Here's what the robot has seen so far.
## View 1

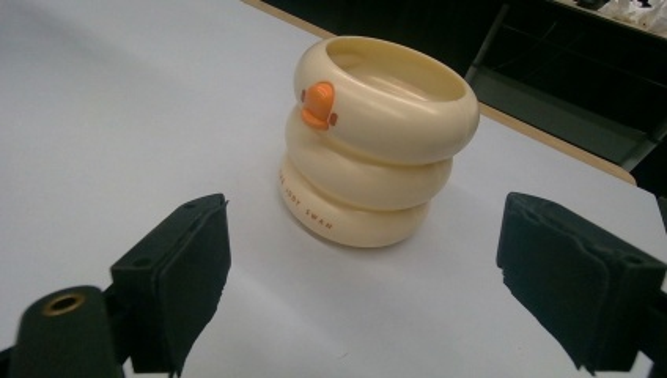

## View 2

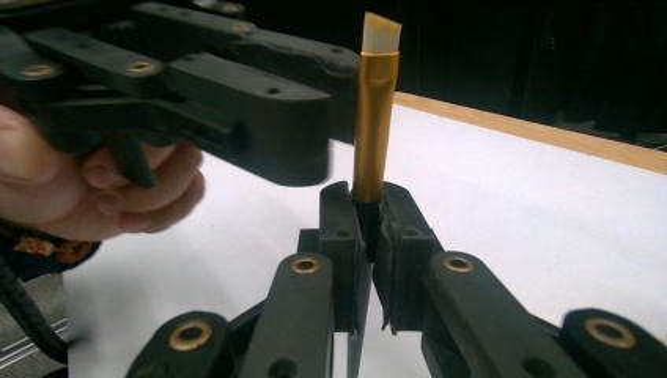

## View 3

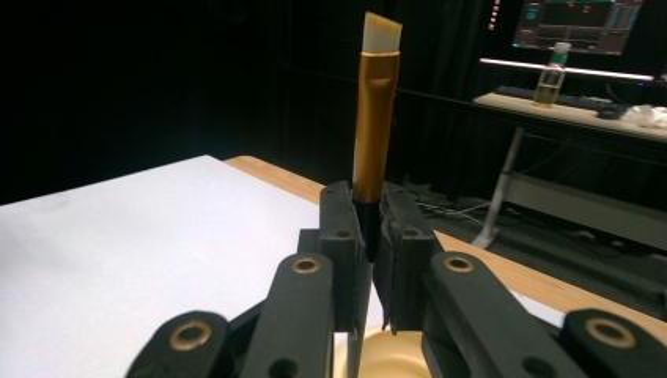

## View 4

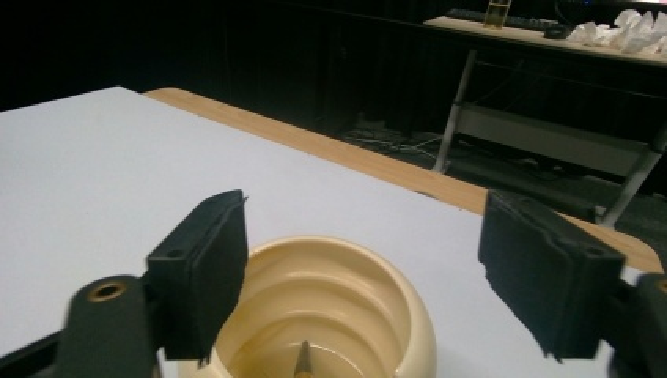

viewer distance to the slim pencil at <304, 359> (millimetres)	207
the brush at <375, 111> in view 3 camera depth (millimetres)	83
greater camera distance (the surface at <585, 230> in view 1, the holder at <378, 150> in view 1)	holder at <378, 150> in view 1
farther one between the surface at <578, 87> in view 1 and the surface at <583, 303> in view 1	surface at <578, 87> in view 1
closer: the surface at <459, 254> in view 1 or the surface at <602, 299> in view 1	surface at <602, 299> in view 1
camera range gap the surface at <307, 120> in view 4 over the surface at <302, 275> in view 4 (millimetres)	1511
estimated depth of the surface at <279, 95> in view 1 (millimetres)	341
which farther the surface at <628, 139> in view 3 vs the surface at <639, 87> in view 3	surface at <639, 87> in view 3
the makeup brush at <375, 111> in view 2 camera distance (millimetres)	78
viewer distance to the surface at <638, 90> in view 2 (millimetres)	1606
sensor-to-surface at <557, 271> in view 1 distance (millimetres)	73
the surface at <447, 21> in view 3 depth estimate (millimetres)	1855
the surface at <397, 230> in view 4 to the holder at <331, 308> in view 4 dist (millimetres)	155
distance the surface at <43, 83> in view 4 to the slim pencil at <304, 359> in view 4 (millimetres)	1232
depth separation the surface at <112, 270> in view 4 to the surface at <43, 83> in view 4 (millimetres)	741
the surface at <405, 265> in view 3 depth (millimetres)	78
